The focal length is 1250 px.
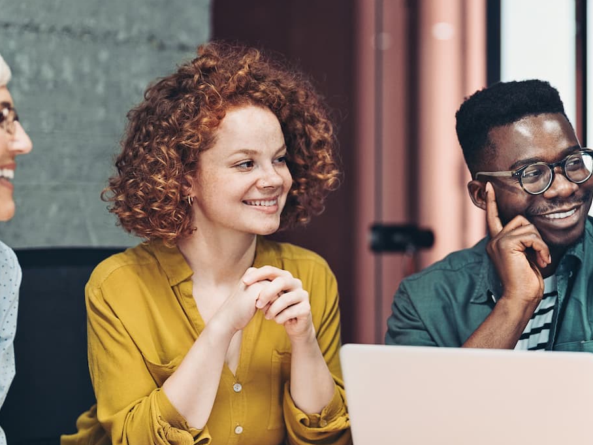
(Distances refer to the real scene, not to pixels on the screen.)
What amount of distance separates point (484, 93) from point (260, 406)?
75 centimetres

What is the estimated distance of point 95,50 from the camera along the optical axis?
10.1 ft

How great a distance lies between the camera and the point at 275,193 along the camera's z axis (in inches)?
91.5

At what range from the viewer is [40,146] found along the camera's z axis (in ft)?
9.74

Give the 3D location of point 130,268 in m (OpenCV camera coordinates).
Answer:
(-0.30, 0.08, 2.30)

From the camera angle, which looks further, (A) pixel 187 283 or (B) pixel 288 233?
(B) pixel 288 233

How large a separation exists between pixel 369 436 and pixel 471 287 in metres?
0.75

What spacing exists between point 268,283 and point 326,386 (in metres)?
0.25

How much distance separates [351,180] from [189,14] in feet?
3.64

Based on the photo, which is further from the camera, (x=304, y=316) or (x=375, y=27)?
(x=375, y=27)

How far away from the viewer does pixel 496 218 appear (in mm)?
2379

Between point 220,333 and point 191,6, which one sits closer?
point 220,333

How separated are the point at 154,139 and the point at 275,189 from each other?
0.26 meters

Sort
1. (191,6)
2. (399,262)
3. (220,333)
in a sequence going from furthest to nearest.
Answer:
1. (399,262)
2. (191,6)
3. (220,333)

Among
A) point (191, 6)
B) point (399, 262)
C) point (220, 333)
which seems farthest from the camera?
point (399, 262)

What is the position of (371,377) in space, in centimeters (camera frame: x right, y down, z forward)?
(10, 21, 167)

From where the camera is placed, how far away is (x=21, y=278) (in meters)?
2.21

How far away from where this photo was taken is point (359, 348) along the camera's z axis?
1656mm

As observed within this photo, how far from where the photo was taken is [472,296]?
238 cm

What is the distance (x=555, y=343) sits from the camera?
7.45 feet

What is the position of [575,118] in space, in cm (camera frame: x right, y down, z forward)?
(84, -32, 374)

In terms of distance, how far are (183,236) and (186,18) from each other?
1089 mm

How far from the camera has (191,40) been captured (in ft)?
10.8
